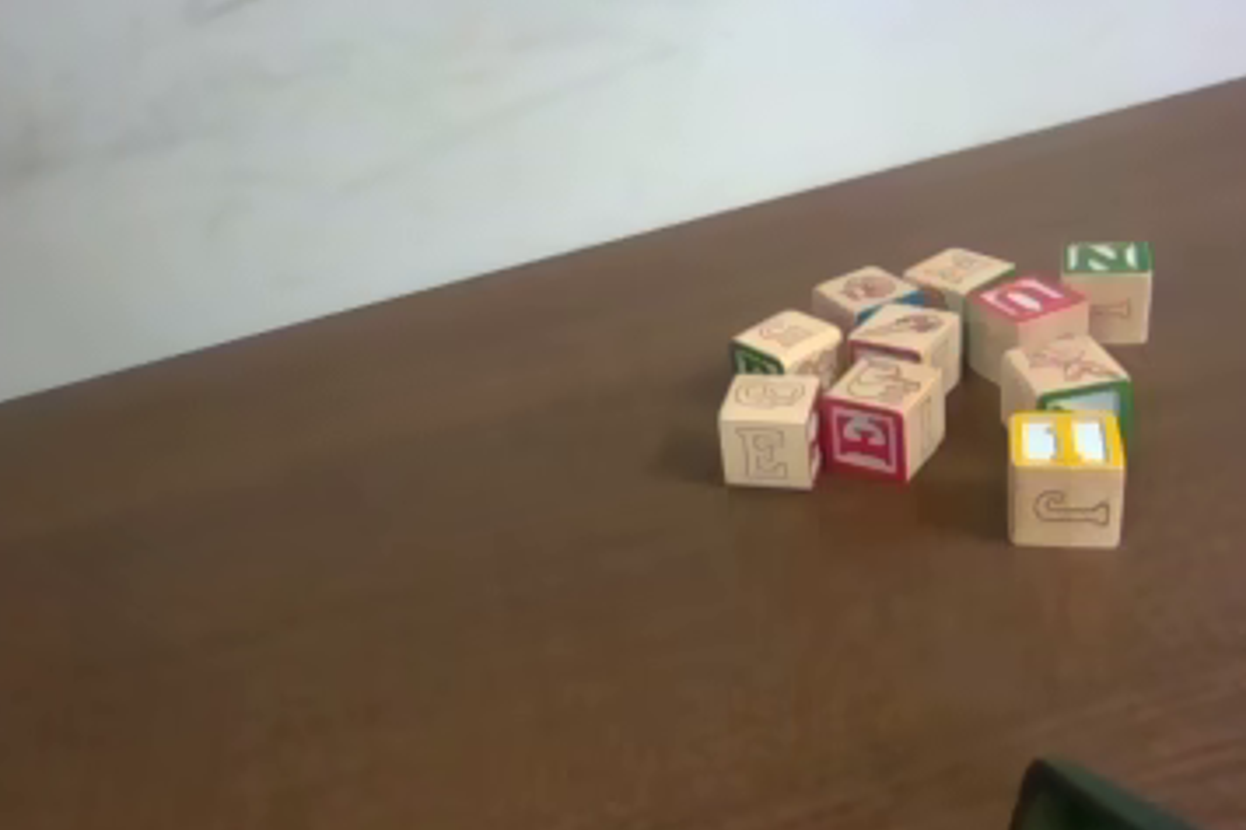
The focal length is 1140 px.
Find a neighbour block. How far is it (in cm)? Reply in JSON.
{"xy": [1065, 443], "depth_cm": 34.2}
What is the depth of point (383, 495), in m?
0.461
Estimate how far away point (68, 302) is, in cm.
60.7
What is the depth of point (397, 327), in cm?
59.6
